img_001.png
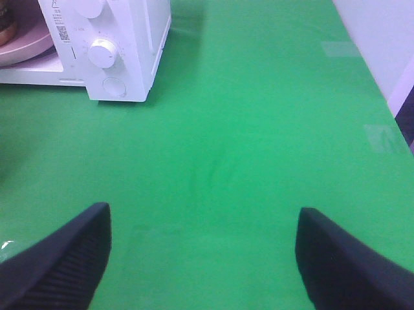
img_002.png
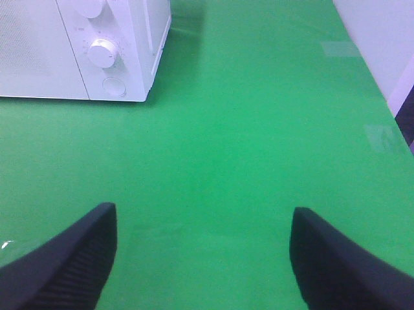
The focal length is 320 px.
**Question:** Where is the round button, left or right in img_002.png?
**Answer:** Left.

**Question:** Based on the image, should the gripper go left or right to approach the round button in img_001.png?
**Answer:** Left.

